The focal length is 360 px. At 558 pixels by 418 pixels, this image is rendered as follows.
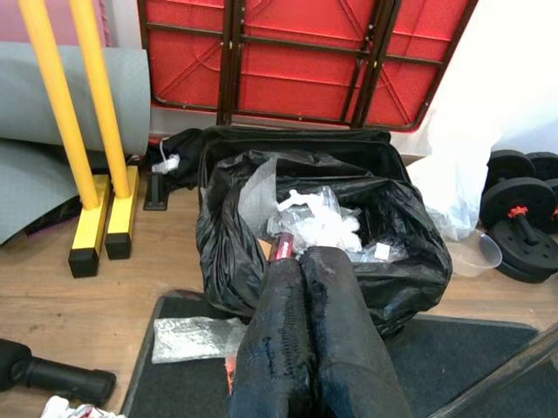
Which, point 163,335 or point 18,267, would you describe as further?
point 18,267

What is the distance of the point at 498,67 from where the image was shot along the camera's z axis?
1.138 m

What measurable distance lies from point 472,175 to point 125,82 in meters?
0.994

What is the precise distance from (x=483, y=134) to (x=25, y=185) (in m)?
1.251

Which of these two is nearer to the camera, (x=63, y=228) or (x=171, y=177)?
(x=63, y=228)

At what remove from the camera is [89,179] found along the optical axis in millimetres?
854

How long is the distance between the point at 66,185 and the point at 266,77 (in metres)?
0.611

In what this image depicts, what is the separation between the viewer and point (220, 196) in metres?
0.676

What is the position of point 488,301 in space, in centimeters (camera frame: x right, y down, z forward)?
(54.9, 25.2, 94.1)

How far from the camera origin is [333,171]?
82.4 centimetres

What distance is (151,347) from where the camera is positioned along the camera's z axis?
70.8 centimetres

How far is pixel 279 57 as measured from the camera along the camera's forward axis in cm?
97.8

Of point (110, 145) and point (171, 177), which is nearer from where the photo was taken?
point (110, 145)

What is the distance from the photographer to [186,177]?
109.7 cm

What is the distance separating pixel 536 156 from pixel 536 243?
352 millimetres

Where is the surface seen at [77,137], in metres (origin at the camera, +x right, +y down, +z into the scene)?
(-0.461, -0.158, 0.774)

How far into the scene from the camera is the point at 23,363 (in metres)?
0.467

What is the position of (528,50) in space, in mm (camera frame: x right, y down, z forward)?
(774, -500, 1111)

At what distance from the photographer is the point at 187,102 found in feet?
3.417

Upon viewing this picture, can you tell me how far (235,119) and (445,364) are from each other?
85.9cm

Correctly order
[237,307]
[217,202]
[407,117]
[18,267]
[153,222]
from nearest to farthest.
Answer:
[237,307] → [217,202] → [18,267] → [153,222] → [407,117]

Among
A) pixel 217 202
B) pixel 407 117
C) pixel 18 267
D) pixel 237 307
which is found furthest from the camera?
pixel 407 117

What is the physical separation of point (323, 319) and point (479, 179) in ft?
3.766
